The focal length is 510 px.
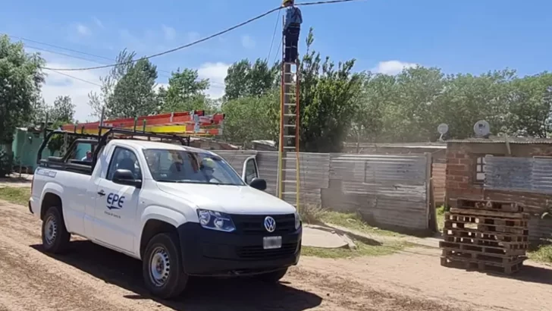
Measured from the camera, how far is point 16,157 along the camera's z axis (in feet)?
95.3

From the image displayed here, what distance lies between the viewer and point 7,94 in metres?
25.5

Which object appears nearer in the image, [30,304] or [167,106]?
[30,304]

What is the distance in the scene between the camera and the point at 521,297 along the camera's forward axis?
283 inches

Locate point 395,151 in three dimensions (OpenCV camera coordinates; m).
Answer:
(6.05, -0.21, 26.02)

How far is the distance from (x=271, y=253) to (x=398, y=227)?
8439mm

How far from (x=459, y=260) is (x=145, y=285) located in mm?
5838

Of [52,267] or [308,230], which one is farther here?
[308,230]

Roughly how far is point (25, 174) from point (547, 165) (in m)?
26.7

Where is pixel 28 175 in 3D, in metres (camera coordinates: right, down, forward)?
(-13.67, 1.11, 28.36)

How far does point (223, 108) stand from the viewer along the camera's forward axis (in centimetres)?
4459

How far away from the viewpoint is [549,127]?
142 feet

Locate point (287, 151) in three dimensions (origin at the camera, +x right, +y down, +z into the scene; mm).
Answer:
(372, -132, 16250)

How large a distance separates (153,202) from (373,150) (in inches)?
803

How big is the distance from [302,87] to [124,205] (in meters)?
18.6

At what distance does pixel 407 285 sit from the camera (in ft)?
24.5

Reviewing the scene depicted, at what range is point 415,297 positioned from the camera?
672cm

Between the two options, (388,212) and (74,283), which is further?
(388,212)

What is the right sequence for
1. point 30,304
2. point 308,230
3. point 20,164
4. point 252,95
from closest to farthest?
point 30,304
point 308,230
point 20,164
point 252,95

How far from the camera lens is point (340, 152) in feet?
79.5

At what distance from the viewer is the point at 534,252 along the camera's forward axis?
36.2 feet

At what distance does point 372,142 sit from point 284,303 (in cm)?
2986

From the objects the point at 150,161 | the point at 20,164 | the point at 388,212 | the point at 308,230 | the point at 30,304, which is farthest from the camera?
the point at 20,164
